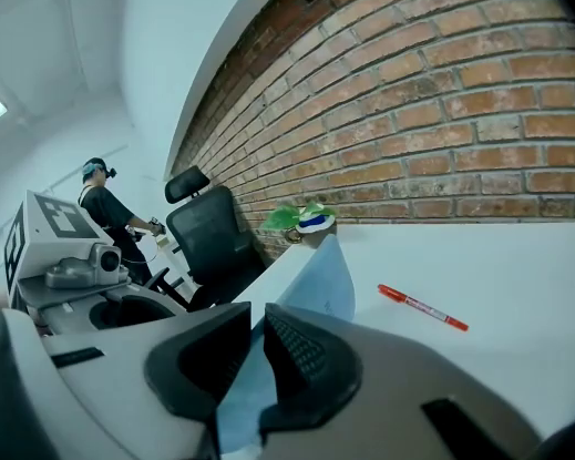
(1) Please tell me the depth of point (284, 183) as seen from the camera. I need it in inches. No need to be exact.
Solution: Around 28 in.
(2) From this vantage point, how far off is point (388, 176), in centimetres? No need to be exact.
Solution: Looks like 43 cm.
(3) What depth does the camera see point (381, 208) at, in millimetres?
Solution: About 493 mm from the camera.
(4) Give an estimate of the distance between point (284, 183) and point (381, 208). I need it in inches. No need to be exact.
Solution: I get 15 in.
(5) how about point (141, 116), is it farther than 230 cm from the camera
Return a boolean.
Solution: False
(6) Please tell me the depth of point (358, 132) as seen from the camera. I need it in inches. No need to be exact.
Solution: Estimated at 16 in.
